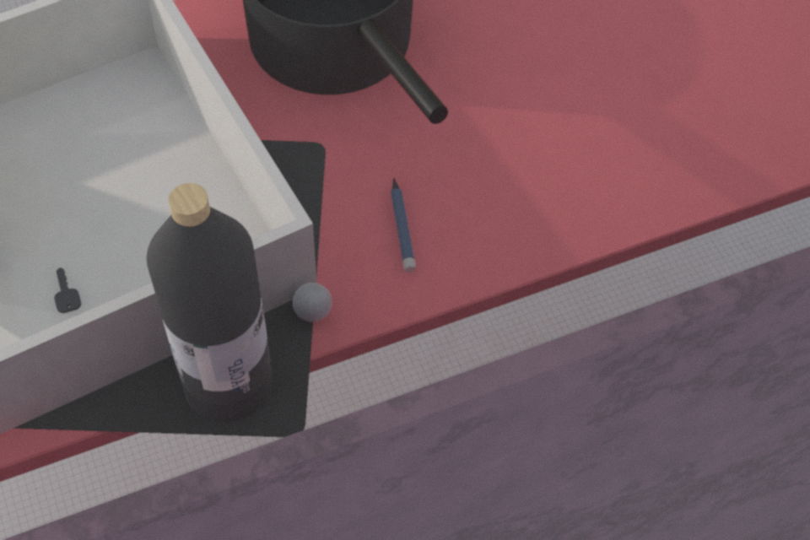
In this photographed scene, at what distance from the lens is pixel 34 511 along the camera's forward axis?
2.009 metres

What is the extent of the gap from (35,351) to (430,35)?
62.6cm

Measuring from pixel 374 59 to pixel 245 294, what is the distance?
455 mm

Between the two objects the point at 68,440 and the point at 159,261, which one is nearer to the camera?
the point at 159,261

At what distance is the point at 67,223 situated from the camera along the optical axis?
1261mm

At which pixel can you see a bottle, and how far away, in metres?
(211, 307), 0.962 metres

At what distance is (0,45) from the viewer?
1.279 meters

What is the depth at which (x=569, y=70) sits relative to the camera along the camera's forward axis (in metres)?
1.400

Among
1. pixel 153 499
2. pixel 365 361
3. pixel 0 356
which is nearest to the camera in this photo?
pixel 153 499

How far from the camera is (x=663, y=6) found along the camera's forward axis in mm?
1460

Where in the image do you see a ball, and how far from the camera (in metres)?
[312, 302], 1.178 metres

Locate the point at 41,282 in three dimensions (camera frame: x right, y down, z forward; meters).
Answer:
(-0.375, 0.013, 1.222)

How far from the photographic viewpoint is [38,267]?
4.040 ft

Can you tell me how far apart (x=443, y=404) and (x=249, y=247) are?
0.268 meters

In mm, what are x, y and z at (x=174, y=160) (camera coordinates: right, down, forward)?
(-256, -121, 1309)

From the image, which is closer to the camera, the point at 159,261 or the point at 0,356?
the point at 159,261

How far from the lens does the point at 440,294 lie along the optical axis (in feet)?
4.036

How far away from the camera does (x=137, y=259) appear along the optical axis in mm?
1240

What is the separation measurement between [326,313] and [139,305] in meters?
0.195
